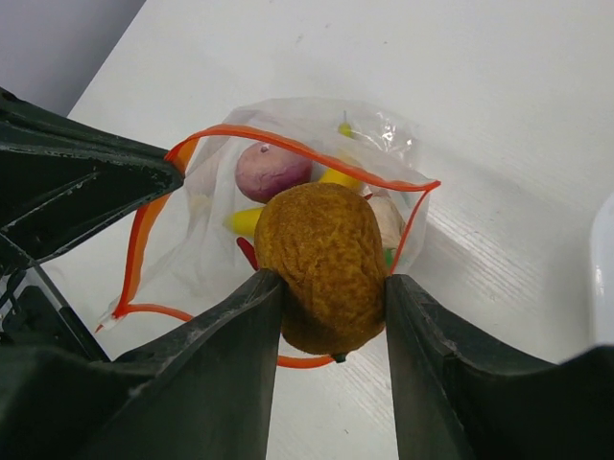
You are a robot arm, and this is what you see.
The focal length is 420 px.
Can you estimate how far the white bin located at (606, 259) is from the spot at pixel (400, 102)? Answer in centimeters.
26.4 centimeters or so.
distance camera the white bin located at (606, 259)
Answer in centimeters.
Roughly 19.0 centimeters from the viewpoint.
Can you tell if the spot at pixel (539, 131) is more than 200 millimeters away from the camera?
Yep.
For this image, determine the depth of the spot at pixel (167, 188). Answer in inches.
Roughly 8.4 inches.
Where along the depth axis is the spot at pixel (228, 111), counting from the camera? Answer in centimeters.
About 49.3 centimeters from the camera.
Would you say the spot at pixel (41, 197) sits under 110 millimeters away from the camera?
Nope.
